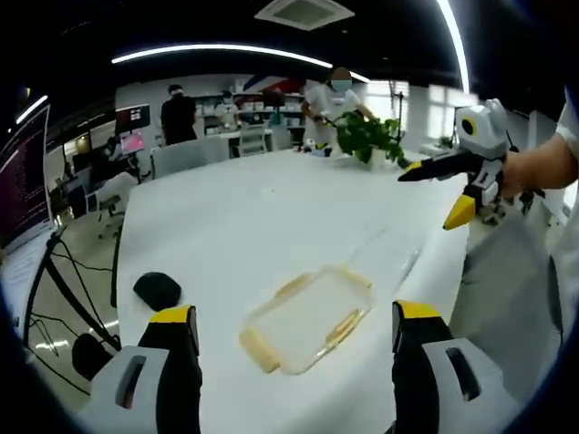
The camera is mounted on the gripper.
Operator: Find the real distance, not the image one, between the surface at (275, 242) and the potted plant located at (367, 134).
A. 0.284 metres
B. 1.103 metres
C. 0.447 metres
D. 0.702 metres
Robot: D
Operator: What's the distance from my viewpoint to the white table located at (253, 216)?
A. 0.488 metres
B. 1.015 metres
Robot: A
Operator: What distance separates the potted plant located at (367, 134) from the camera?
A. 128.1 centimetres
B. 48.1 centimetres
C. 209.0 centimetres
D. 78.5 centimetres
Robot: D
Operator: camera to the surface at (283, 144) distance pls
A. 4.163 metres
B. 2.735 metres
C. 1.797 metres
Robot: B
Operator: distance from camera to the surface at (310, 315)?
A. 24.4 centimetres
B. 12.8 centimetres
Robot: A
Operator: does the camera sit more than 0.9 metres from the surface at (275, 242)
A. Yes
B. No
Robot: B
